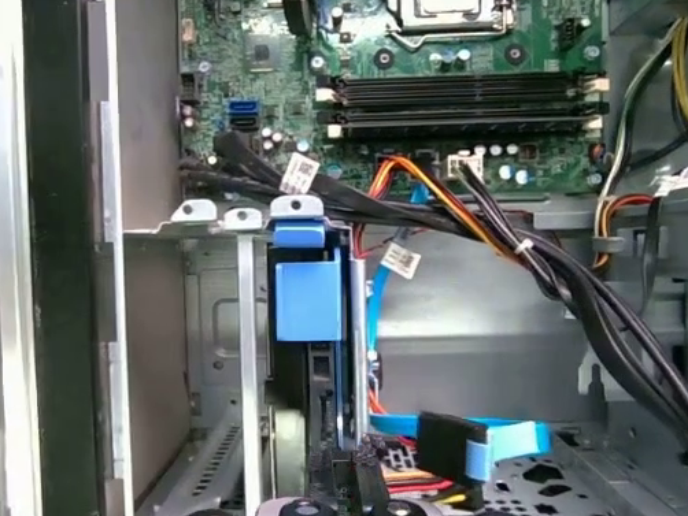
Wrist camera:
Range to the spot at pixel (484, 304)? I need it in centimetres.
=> 33.8 centimetres
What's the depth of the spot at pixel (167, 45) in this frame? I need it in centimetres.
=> 29.2 centimetres
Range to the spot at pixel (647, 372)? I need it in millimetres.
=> 217 millimetres
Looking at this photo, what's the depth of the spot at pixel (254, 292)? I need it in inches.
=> 7.1 inches
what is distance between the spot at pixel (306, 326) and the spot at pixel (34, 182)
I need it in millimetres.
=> 95 millimetres
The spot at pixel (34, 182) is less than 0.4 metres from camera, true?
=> yes
